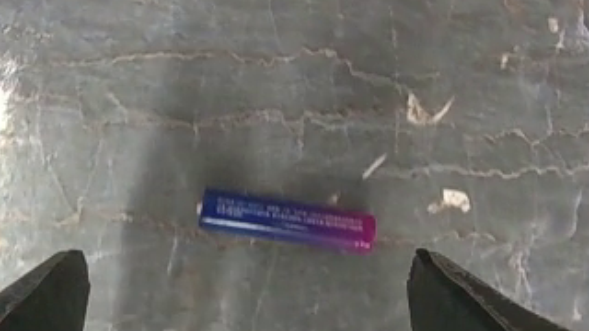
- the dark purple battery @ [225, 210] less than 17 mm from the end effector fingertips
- No.
